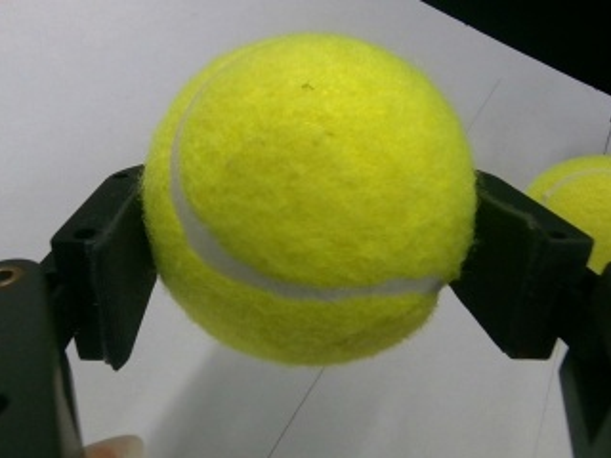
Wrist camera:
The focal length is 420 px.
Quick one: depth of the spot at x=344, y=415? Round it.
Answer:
~0.17 metres
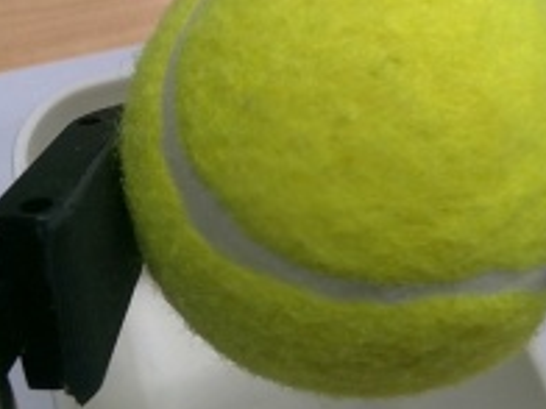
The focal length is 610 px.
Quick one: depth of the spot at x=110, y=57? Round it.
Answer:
~0.27 metres
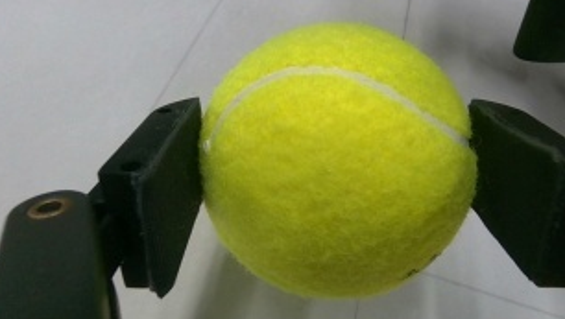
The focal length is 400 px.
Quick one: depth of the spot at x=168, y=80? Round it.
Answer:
~0.17 metres
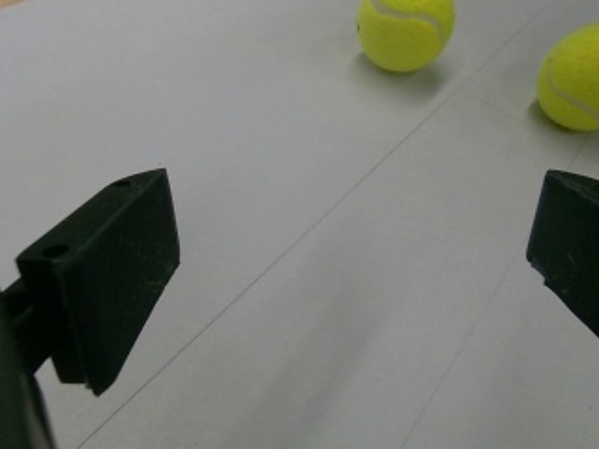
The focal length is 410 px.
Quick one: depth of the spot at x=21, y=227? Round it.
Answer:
~0.20 metres
